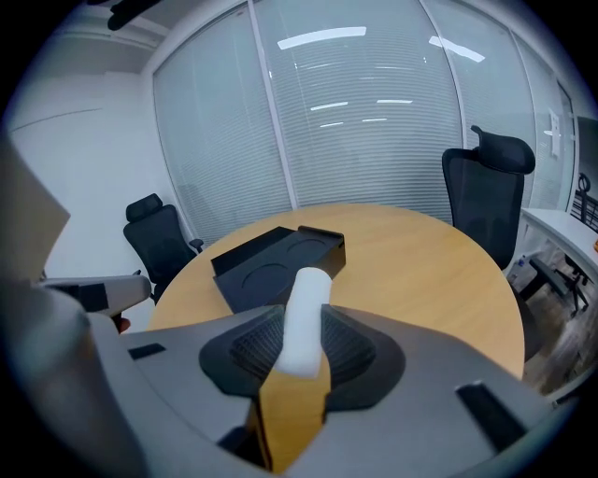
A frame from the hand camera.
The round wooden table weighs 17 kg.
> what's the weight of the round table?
17 kg
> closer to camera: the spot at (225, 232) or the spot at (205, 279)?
the spot at (205, 279)
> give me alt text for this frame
A gripper holds a white cylindrical object above a round wooden table with a black box on it, in an office with glass partitions.
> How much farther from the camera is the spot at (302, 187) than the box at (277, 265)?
0.535 m
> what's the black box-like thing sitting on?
the round wooden table
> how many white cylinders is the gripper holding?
one
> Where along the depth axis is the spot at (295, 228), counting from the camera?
0.549 m
